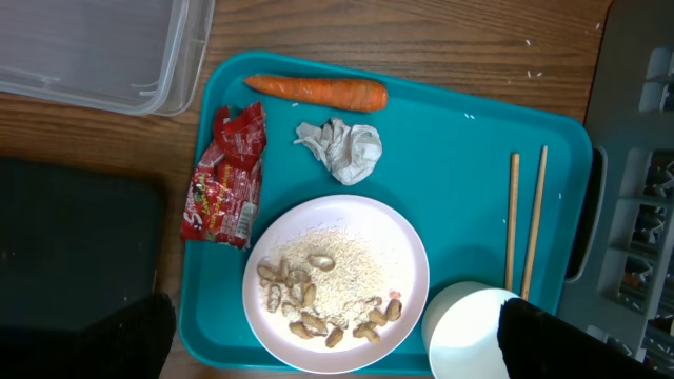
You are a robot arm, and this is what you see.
The approach-axis offset between the TCP and the orange carrot is 0.240 meters.
To be aimed dead at the orange carrot, I should move in my camera view up.
Taken left-right from the claw, the flat black tray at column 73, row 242 is located 0.232 meters left.
Among the white plate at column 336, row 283 and the white bowl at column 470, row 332, the end effector's fingertips are closer to the white plate.
The side of the gripper that the red wrapper is on is the left.
The forward distance from the fingertips along the approach axis to the flat black tray is 0.175 meters.
The separation between the fingertips and the crumpled tissue measures 0.221 meters.
